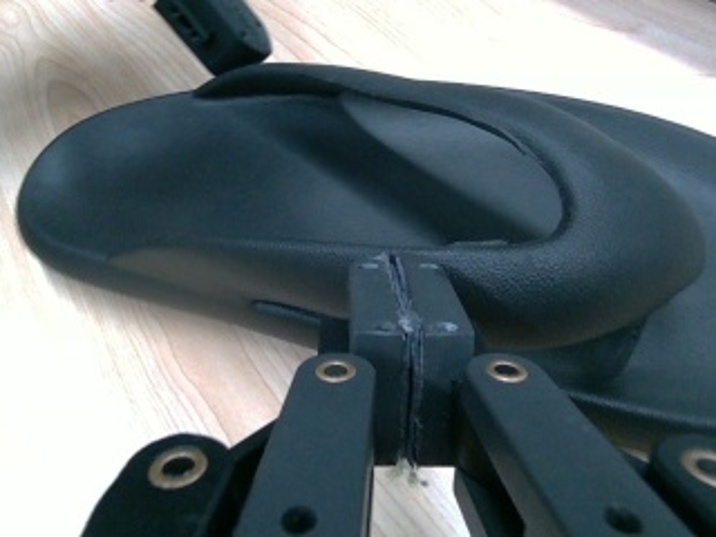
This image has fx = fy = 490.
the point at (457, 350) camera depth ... 7.7 centimetres
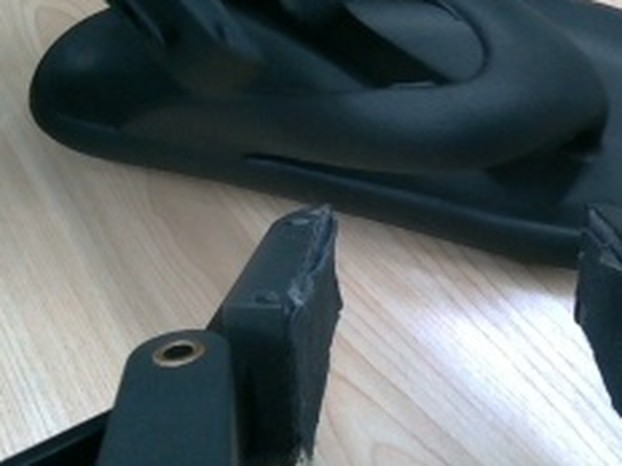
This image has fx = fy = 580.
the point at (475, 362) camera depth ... 17.1 centimetres
